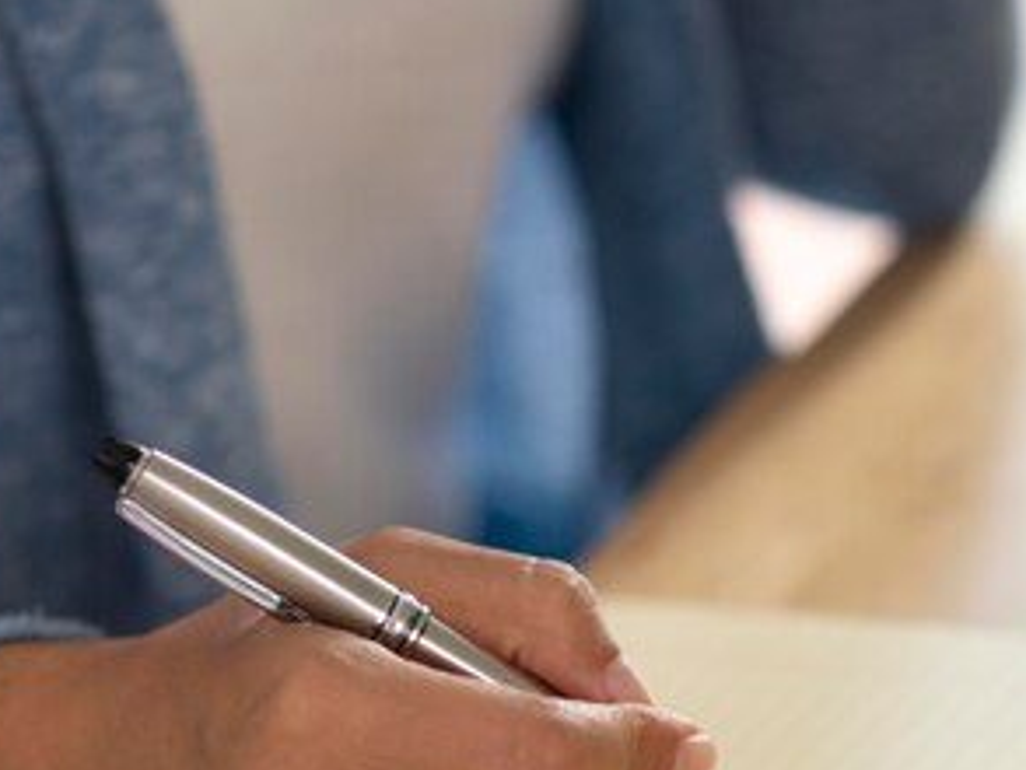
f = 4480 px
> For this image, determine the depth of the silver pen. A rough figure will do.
about 0.73 m
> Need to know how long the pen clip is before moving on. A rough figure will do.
about 0.04 m
